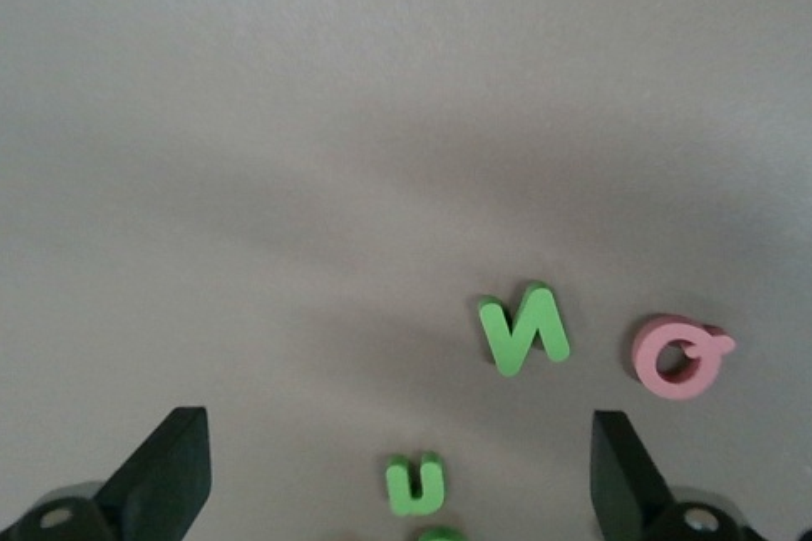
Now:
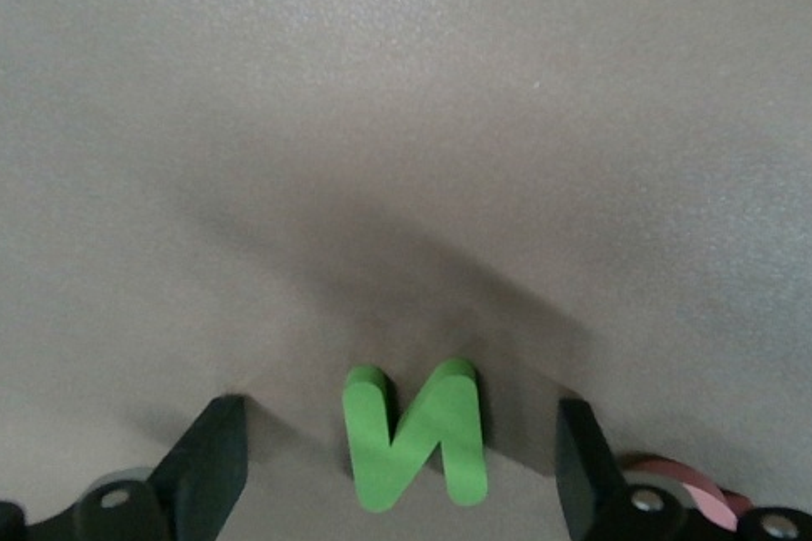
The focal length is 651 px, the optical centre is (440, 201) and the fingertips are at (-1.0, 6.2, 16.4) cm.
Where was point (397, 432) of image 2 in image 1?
[513, 328]
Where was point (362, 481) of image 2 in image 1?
[499, 358]
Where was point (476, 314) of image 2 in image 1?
[541, 254]
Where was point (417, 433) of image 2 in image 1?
[524, 326]
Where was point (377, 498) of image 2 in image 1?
[509, 367]
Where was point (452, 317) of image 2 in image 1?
[529, 258]
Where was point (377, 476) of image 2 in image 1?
[507, 354]
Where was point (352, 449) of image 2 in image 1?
[490, 342]
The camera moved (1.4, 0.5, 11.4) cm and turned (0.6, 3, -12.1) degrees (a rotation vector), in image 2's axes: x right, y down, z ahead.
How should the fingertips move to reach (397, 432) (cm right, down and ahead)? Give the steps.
Same point in image 1: (513, 328)
Lens distortion: small
Without the rotation = (513, 328) rotated by (-0.6, -3, 12.1) degrees = (450, 343)
Parallax in y = 343 - 432 = -89 px
Pixels from centre = 343 - 201 = 142 px
Depth = (focal length * move down - pixels from centre * move ahead) / parallax = (651 * 0.5 - 142 * 11.4) / (-89) = (325.5 - 1618.8) / (-89) = -1293.3 / (-89) = 14.5 cm
Right of the camera = (x - centre x) * depth / focal length = (397 - 440) * 14.5 / 651 = -1.0 cm
Down from the camera = (y - centre y) * depth / focal length = (432 - 201) * 14.5 / 651 = 5.1 cm
Offset = (right, down, depth) - fingertips = (-1.0, 5.1, 14.5) - (-1.0, 6.2, 16.4) = (0.0, -1.1, -1.9) cm
Between the fingers? maybe
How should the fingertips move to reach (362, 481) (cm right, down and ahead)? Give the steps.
Same point in image 1: (499, 358)
Lens distortion: small
Without the rotation = (499, 358) rotated by (-0.6, -3, 12.1) degrees = (430, 370)
Parallax in y = 370 - 481 = -111 px
Pixels from centre = 370 - 201 = 169 px
Depth = (focal length * move down - pixels from centre * move ahead) / parallax = (651 * 0.5 - 169 * 11.4) / (-111) = (325.5 - 1926.6) / (-111) = -1601.1 / (-111) = 14.4 cm
Right of the camera = (x - centre x) * depth / focal length = (362 - 440) * 14.4 / 651 = -1.7 cm
Down from the camera = (y - centre y) * depth / focal length = (481 - 201) * 14.4 / 651 = 6.2 cm
Offset = (right, down, depth) - fingertips = (-1.7, 6.2, 14.4) - (-1.0, 6.2, 16.4) = (-0.7, 0.0, -2.0) cm
Between the fingers? yes
